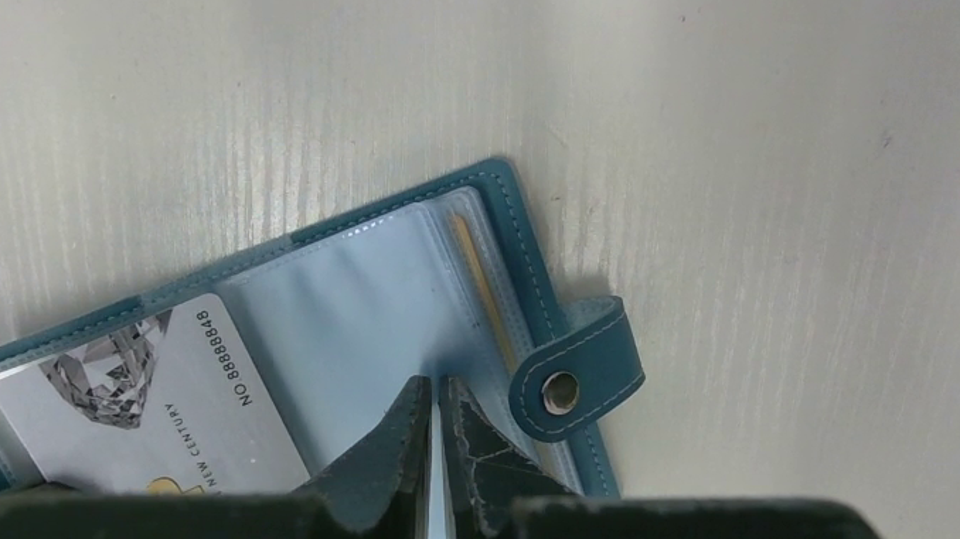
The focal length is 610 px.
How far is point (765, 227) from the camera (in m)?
0.148
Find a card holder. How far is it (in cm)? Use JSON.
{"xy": [400, 293], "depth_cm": 15.7}
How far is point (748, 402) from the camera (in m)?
0.162
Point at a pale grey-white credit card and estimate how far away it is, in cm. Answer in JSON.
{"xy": [140, 413], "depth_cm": 15.4}
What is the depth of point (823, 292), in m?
0.152
